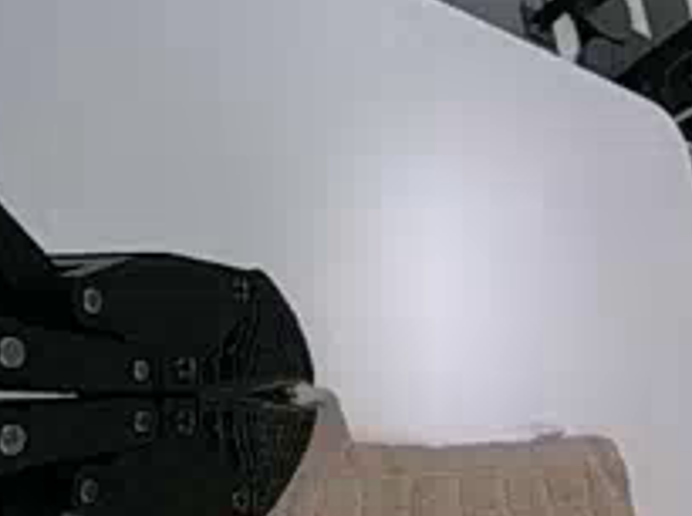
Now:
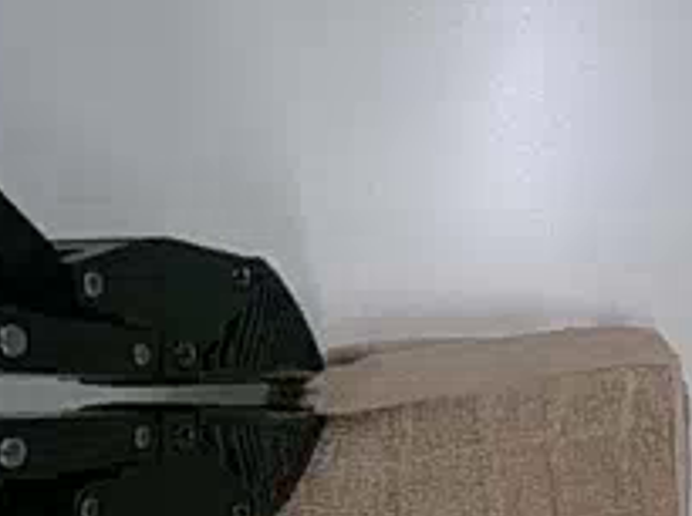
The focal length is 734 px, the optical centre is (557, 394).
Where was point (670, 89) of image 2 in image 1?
[588, 271]
